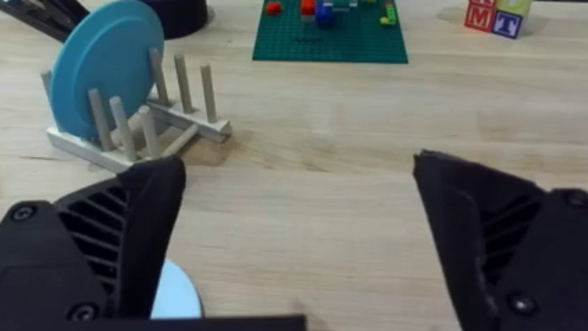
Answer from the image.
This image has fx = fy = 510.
- What distance separates the teal plate located at 103,57 from the blue plate located at 177,294?
a) 8 cm
b) 4 cm
c) 17 cm
d) 38 cm
- c)
- How much is the distance from the rack located at 146,131 to pixel 399,163?
a) 11 cm
b) 20 cm
- b)
- Pixel 289,59 and pixel 249,13: distance?
a) 11 cm
b) 6 cm
c) 3 cm
- a)
- Is the blue plate located at 177,294 set back farther from the camera than the rack located at 146,131?
a) No
b) Yes
- a)
- How far back from the lens is the teal plate located at 103,57?
a) 36 cm
b) 14 cm
c) 22 cm
- a)
